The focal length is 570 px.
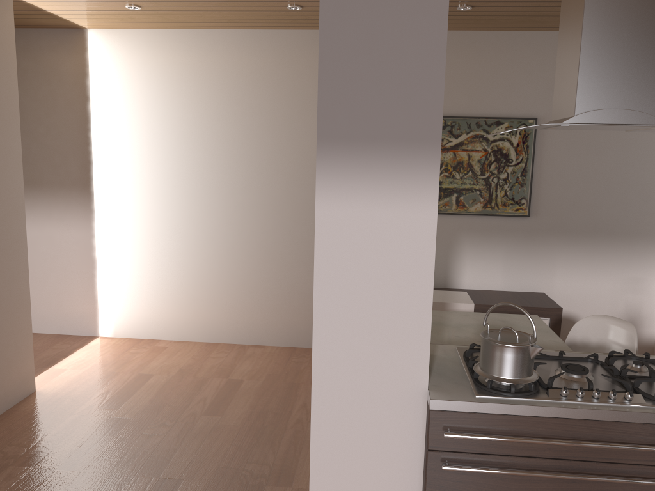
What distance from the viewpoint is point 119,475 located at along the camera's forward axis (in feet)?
9.79

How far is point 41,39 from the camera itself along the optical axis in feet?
15.9

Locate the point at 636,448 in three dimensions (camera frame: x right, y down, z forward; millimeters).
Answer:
(972, 639, 1786)

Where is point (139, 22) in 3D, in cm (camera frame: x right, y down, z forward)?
(-150, -178, 452)

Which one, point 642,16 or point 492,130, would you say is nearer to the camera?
point 642,16

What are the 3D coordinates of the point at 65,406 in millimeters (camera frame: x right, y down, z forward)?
(-1738, 1071, 3763)

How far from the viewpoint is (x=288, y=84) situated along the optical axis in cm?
470

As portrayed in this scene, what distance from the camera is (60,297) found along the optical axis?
17.0 ft

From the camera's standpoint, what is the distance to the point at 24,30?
484 centimetres

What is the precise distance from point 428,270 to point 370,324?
0.27 meters

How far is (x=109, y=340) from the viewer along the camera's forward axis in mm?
5103

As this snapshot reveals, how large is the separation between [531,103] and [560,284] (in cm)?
152

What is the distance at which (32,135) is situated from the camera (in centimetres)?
497

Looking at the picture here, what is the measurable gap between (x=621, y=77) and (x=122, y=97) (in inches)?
163

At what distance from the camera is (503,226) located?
472 centimetres

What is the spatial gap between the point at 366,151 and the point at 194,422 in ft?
8.06

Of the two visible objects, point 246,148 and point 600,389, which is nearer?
point 600,389

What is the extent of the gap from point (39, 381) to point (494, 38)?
4.35 m

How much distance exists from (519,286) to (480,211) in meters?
0.72

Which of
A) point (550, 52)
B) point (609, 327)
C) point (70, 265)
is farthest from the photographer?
point (70, 265)

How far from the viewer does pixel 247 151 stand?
4.82 m

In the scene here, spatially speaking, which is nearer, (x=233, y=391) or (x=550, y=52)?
(x=233, y=391)

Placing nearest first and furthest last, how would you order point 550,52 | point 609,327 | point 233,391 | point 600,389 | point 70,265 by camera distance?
1. point 600,389
2. point 609,327
3. point 233,391
4. point 550,52
5. point 70,265
